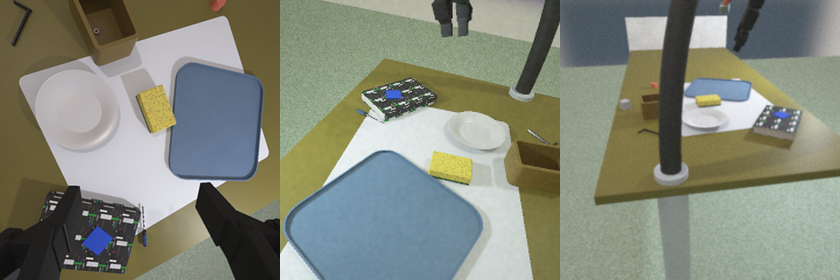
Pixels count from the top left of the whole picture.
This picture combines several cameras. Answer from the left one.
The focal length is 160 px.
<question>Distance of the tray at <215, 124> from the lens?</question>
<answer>Approx. 44.3 centimeters</answer>
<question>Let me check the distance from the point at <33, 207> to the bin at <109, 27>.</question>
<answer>Approx. 43.0 centimeters</answer>
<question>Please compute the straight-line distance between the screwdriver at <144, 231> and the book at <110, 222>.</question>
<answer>Approx. 9.8 centimeters</answer>
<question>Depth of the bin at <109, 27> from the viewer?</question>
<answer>Approx. 35.2 centimeters</answer>
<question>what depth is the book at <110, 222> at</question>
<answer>Approx. 33.7 centimeters</answer>
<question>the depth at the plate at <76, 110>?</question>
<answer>Approx. 33.4 centimeters</answer>
